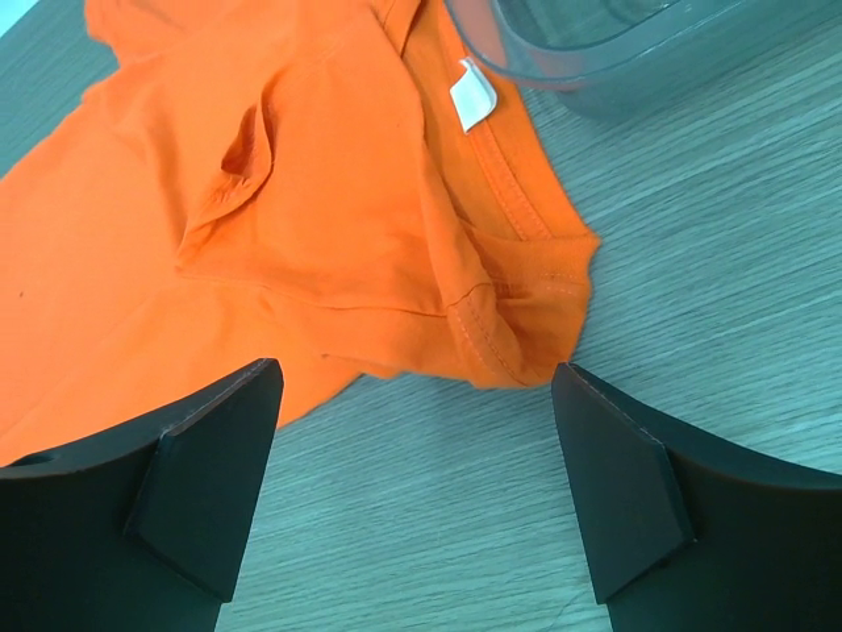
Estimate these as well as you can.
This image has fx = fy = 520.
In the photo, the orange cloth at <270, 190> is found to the left of the gripper.
